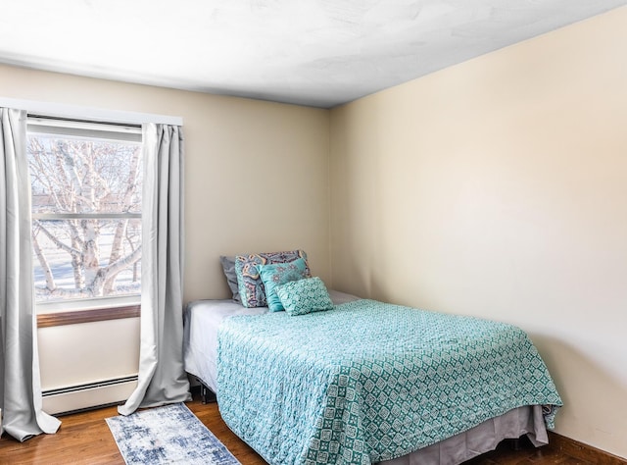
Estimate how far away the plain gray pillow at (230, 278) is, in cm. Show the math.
Endpoints: (228, 255), (233, 300)
True size ≈ 36.7 cm
Size in pixels = √((233 − 228)² + (300 − 255)²) = 45 px
Focal length ≈ 480 px
Depth = focal length × true size / size in pixels = 480 × 36.7 / 45 = 391.5 cm
